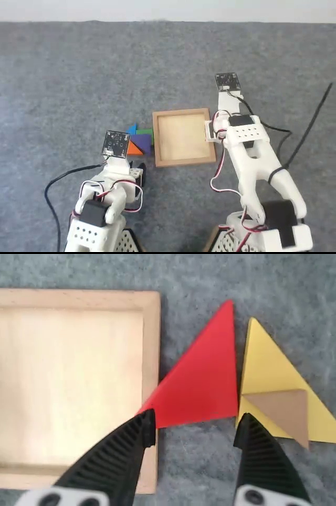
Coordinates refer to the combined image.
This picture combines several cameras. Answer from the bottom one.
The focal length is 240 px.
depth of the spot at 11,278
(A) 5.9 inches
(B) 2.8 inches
A

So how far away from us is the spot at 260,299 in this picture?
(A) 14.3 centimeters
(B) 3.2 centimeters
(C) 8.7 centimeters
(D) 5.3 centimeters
A

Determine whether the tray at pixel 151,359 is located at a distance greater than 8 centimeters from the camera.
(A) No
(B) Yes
B

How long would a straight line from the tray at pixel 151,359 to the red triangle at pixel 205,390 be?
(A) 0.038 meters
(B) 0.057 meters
A

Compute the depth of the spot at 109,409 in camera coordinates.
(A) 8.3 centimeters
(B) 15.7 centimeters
B

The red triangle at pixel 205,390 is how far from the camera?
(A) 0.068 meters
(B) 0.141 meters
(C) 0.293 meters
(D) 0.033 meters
B

